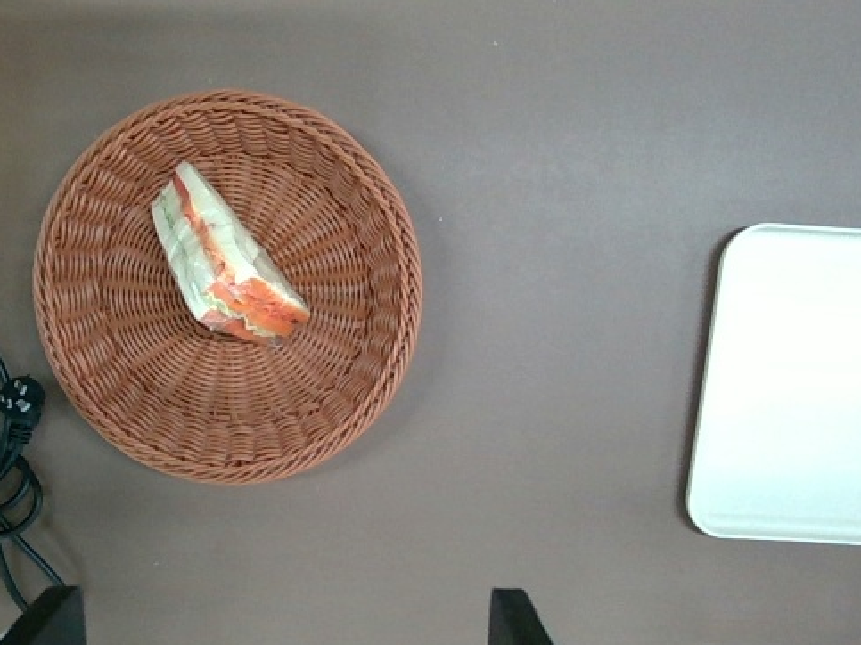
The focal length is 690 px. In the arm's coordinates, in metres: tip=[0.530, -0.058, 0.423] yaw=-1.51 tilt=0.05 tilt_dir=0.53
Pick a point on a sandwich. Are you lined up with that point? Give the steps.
Sandwich: at (225, 277)
Spot straight below the gripper: (336, 381)
Error right in the image ≈ -0.066 m
Error up in the image ≈ 0.082 m
Image right, in the arm's axes = (cos(yaw), sin(yaw)) = (cos(-1.51), sin(-1.51)) = (0.061, -0.998)
Image up, in the arm's axes = (-sin(yaw), cos(yaw)) = (0.998, 0.061)
Move = error right × image right + error up × image up = -0.066 × (0.061, -0.998) + 0.082 × (0.998, 0.061) = (0.078, 0.071) m
Goal = tip + move = (0.530, -0.058) + (0.078, 0.071) = (0.608, 0.013) m
Length of the move = √(0.078² + 0.071²) = 0.105 m
Lined up (within 0.02 m)? 0.105 ≥ 0.02, so no
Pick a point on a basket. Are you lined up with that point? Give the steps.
Basket: at (357, 387)
Spot straight below the gripper: (336, 381)
Error right in the image ≈ 0.017 m
Error up in the image ≈ -0.003 m
Image right, in the arm's axes = (cos(yaw), sin(yaw)) = (cos(-1.51), sin(-1.51)) = (0.061, -0.998)
Image up, in the arm's axes = (-sin(yaw), cos(yaw)) = (0.998, 0.061)
Move = error right × image right + error up × image up = 0.017 × (0.061, -0.998) + (-0.003) × (0.998, 0.061) = (-0.002, -0.017) m
Goal = tip + move = (0.530, -0.058) + (-0.002, -0.017) = (0.528, -0.075) m
Length of the move = √((-0.002)² + (-0.017)²) = 0.017 m
Lined up (within 0.02 m)? 0.017 < 0.02, so yes
